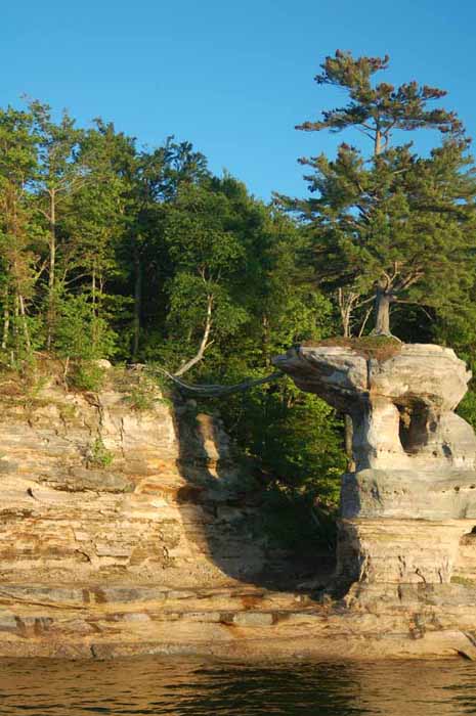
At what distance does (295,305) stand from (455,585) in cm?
1361

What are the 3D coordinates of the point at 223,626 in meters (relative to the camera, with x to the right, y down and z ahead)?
(-0.37, 6.90, 23.30)

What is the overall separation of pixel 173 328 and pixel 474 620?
52.1 feet

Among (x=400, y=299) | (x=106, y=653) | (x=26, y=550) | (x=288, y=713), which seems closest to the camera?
(x=288, y=713)

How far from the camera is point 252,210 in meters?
36.8

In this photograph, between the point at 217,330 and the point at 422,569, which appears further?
the point at 217,330

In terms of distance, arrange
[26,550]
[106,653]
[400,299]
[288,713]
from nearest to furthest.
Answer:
[288,713] → [106,653] → [26,550] → [400,299]

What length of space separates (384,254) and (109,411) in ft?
33.1

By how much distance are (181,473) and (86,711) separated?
1315cm

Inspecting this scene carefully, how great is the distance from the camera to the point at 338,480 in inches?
1231

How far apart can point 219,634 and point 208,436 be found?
30.2 ft

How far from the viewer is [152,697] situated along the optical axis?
18.1 meters

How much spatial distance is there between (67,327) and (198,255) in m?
6.72

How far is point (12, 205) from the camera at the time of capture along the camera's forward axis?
29.5 meters

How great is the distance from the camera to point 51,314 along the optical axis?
30000 millimetres

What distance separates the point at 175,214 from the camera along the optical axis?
34.0 m

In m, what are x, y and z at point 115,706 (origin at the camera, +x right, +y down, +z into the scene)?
(-2.34, 6.63, 17.25)

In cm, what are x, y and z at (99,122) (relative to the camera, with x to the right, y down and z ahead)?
(-645, -1102, 4234)

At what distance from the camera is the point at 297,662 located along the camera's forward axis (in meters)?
21.9

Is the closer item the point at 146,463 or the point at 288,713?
the point at 288,713

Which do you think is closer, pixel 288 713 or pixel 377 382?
pixel 288 713

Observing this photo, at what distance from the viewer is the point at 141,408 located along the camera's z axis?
2962cm

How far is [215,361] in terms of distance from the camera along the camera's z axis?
1389 inches
